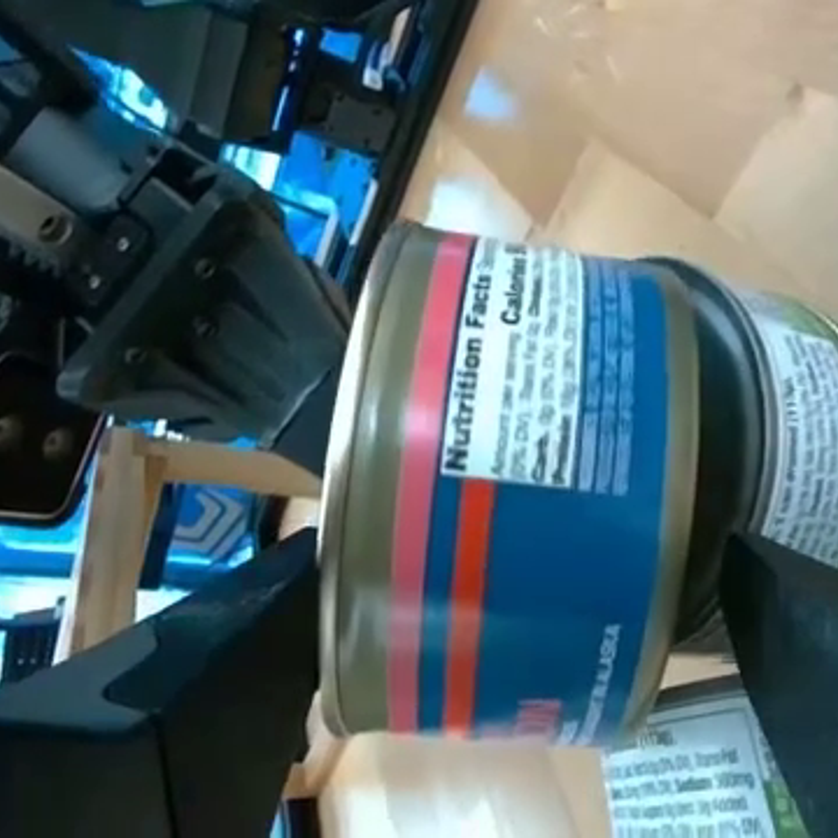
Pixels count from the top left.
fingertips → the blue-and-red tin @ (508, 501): 2 cm
